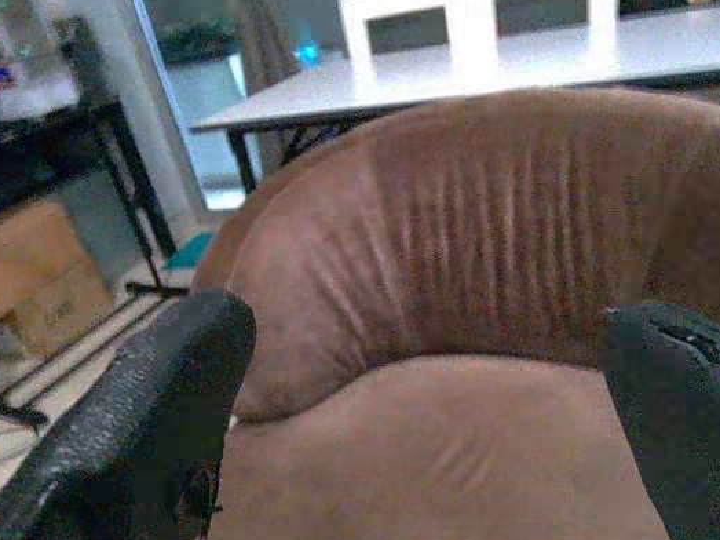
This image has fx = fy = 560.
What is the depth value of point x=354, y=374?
Approximately 88.8 cm.

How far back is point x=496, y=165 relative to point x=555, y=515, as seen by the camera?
Approximately 23.2 cm.

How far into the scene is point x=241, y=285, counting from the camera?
Approximately 78.4 cm.

